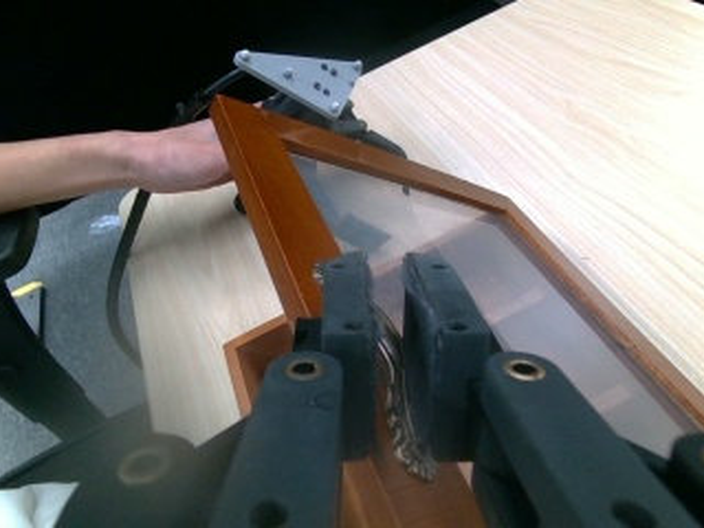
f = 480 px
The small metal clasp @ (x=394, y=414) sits 100 millimetres from the camera.
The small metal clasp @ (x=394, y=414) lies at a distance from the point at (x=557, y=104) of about 415 millimetres.
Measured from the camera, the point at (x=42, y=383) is 482 millimetres away.
